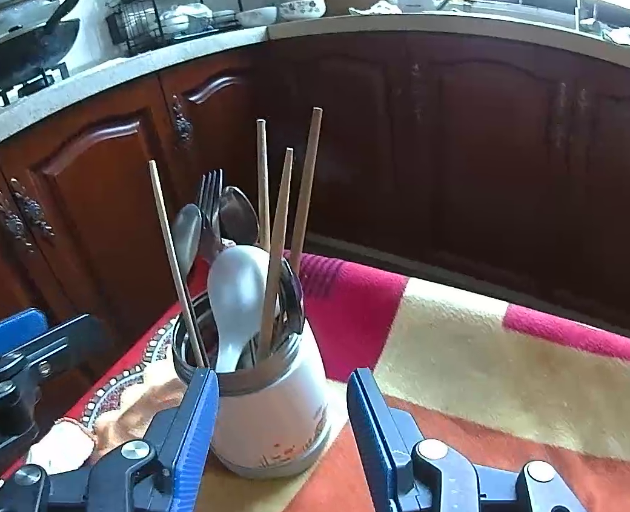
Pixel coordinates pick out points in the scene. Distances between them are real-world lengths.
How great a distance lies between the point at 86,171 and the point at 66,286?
24.0cm

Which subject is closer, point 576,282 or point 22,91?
point 22,91

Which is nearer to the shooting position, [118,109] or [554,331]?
[554,331]

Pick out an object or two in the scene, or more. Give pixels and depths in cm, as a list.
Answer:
- patterned cloth (486, 375): 27.9 cm
- fork (210, 200): 24.4 cm
- pale spoon (234, 297): 23.0 cm

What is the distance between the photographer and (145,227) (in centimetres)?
79.2

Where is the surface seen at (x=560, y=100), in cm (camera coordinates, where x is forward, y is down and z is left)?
(65.0, -35.3, -55.2)

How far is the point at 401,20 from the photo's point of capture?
2.416 feet

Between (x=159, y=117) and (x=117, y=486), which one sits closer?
(x=117, y=486)

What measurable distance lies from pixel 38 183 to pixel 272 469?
64.1 cm

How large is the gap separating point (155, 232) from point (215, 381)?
79.3cm

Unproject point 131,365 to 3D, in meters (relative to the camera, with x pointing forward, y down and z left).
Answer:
(0.366, 0.120, 0.203)

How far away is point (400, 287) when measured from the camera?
335 mm

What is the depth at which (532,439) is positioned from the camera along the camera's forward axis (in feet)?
0.792

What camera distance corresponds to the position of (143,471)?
66 mm

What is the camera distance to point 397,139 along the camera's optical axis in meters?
0.946

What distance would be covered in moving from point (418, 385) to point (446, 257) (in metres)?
0.845

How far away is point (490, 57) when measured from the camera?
2.260ft

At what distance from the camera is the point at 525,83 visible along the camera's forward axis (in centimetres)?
67.9
